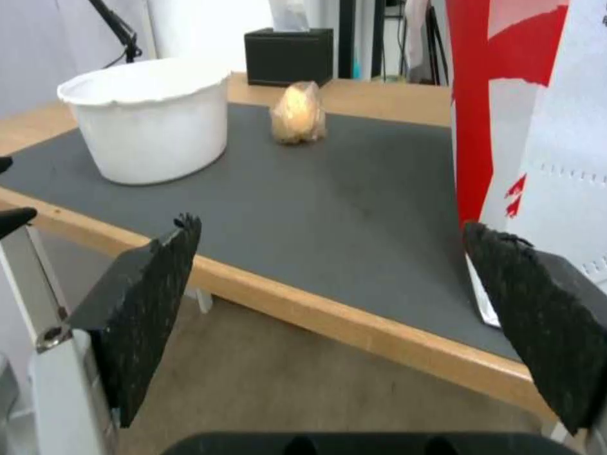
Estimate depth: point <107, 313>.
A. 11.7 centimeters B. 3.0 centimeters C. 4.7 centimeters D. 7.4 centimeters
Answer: D
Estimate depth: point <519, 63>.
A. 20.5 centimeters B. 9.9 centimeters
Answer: A
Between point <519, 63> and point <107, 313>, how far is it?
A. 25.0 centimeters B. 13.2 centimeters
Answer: A
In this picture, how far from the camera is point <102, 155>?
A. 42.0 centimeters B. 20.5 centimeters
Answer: A
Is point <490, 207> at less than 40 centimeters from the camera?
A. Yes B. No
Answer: A
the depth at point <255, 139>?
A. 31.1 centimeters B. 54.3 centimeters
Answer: B
